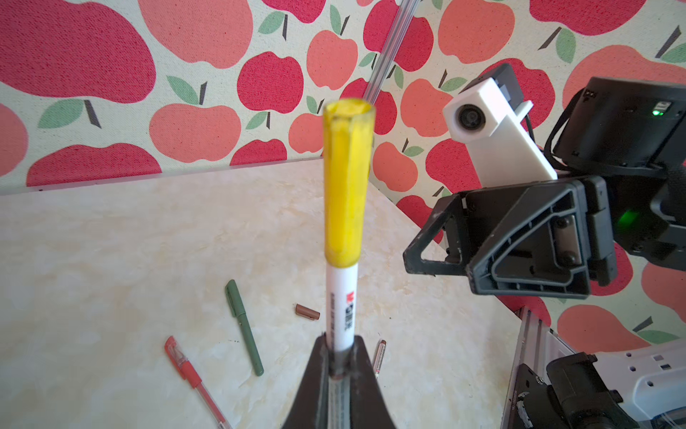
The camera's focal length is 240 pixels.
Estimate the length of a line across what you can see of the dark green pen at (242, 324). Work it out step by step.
True span ≈ 13.3 cm
Edge pixels: (228, 282), (259, 375)
Apparent span = √((259 − 228)² + (375 − 282)²) = 98 px
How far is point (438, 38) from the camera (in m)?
0.68
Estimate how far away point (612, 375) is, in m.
0.34
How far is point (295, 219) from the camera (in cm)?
55.9
